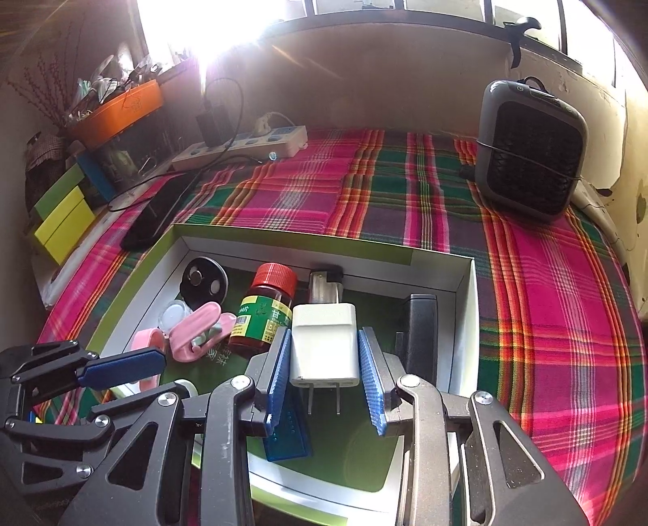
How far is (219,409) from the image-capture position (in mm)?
63

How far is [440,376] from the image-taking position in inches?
4.74

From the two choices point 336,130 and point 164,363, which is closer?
point 164,363

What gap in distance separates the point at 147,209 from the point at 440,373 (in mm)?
389

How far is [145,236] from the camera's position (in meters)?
0.244

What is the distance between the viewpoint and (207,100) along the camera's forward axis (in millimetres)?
314

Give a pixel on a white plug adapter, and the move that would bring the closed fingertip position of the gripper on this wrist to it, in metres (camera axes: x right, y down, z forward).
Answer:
[324, 344], offset (0.000, -0.003, -0.018)

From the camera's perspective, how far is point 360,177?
0.262 meters

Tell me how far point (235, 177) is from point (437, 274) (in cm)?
28.2

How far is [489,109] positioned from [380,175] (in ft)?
0.474

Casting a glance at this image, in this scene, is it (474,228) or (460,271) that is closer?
(460,271)

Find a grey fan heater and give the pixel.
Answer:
(531, 149)

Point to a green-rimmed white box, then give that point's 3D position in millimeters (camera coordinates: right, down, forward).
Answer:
(465, 316), at (80, 25, 121)

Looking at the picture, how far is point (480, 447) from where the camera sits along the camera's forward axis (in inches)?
1.78

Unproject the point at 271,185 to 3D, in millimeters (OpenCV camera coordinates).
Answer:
(-59, -100, 275)

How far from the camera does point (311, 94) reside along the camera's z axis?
346 millimetres

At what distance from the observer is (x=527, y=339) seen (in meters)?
0.121

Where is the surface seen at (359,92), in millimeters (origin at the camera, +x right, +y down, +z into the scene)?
(60, -287, 322)

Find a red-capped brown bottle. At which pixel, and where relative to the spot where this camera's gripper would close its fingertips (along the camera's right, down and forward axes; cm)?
(265, 311), offset (-3.1, -1.5, 0.0)

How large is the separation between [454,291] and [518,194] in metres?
0.141

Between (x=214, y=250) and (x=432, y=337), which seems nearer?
(x=432, y=337)
